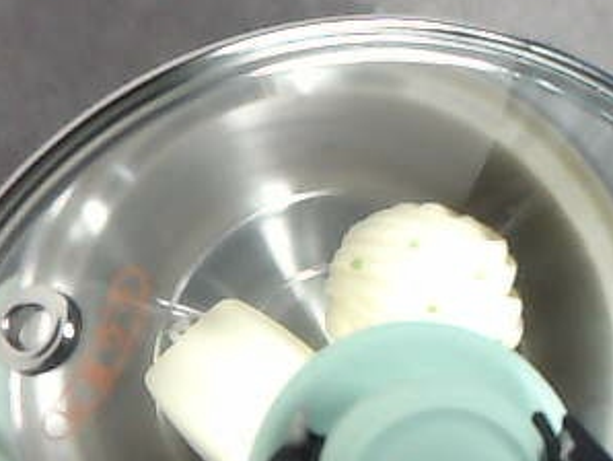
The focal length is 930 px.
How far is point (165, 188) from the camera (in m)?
0.185
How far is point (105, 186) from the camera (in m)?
0.167
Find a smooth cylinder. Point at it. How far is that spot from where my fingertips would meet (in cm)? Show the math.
Where the fingertips would meet: pixel (442, 456), depth: about 12.3 cm
Smooth cylinder: pixel (225, 377), depth: about 23.8 cm
Forward = object depth - fingertip depth = 23.8 - 12.3 = 11.5 cm
Right of the fingertips: about -5.5 cm
Down from the fingertips: about 0.8 cm
Straight-line distance = sqrt(forward^2 + right^2 + down^2) = sqrt(11.5^2 + (-5.5)^2 + 0.8^2) = 12.8 cm
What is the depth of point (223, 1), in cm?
38.3
